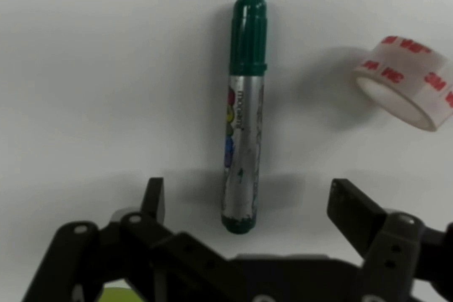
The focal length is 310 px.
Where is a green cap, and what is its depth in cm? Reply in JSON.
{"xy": [249, 20], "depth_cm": 13.6}
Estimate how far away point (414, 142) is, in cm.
17.2
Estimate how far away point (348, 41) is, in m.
0.152
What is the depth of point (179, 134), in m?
0.169
